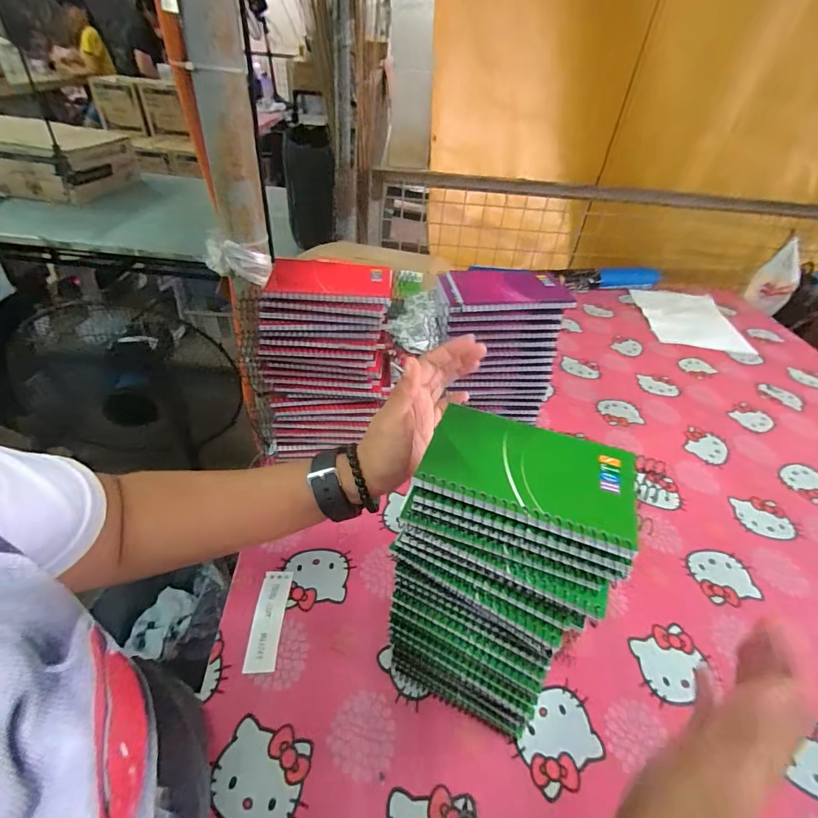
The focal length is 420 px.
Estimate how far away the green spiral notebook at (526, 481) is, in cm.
26.9
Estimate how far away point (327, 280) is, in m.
0.456
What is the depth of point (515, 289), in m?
0.484
